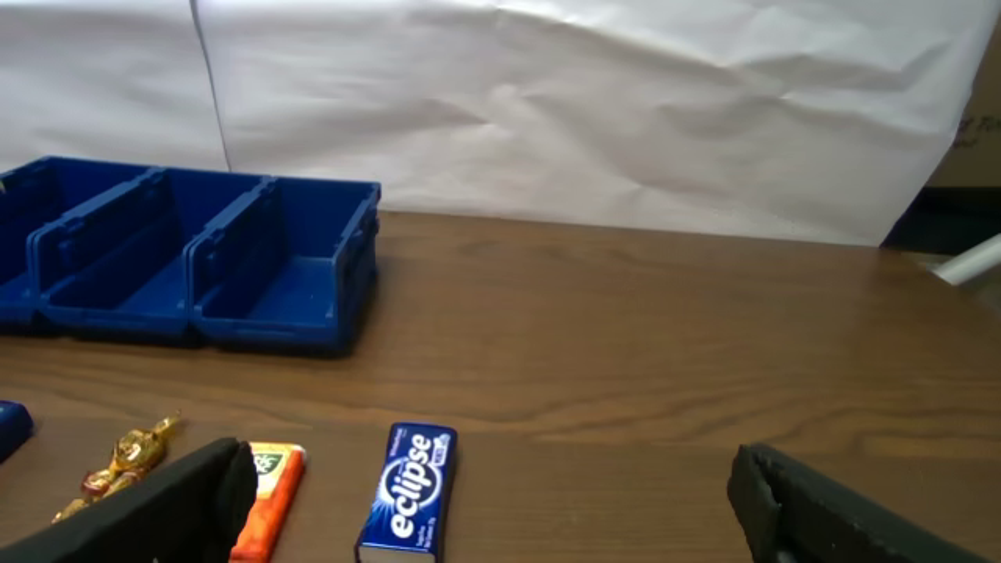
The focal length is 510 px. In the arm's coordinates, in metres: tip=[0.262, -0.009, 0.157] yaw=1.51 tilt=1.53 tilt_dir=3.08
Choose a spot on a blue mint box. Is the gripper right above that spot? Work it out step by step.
Blue mint box: at (401, 537)
Spot straight below the gripper: below the image
Error right in the image ≈ -0.035 m
Error up in the image ≈ 0.070 m
Image right, in the arm's axes = (cos(yaw), sin(yaw)) = (cos(1.51), sin(1.51)) = (0.061, 0.998)
Image up, in the arm's axes = (-sin(yaw), cos(yaw)) = (-0.998, 0.061)
Move = error right × image right + error up × image up = -0.035 × (0.061, 0.998) + 0.070 × (-0.998, 0.061) = (-0.072, -0.031) m
Target = tip + move = (0.262, -0.009) + (-0.072, -0.031) = (0.190, -0.040) m
Length of the move = √((-0.072)² + (-0.031)²) = 0.078 m
Lined up (within 0.02 m)? 0.078 ≥ 0.02, so no
